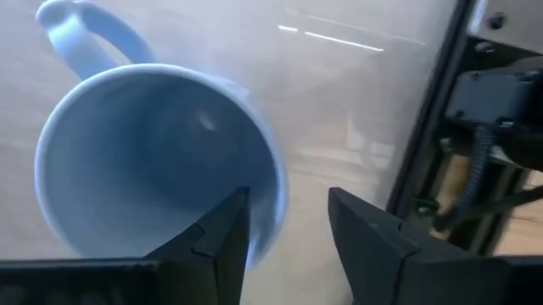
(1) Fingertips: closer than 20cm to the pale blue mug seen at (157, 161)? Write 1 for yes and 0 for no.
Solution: 1
